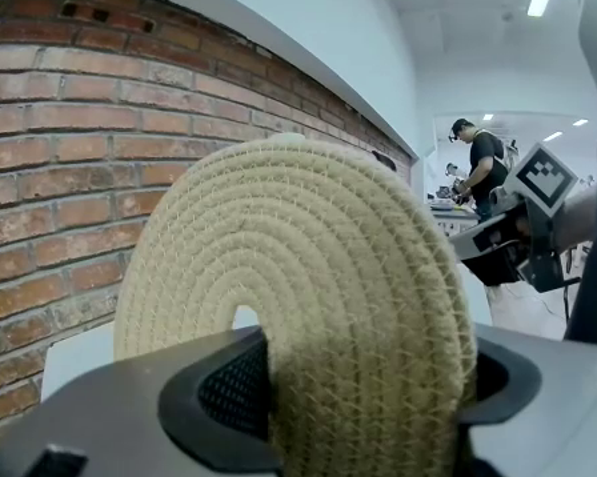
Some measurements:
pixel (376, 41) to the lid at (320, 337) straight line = 65 inches
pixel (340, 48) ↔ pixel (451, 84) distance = 104 inches
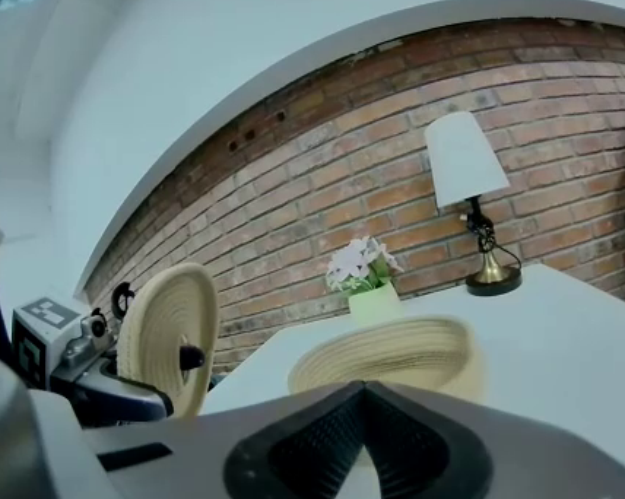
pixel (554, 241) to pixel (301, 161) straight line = 29 inches
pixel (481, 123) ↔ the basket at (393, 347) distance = 23 inches
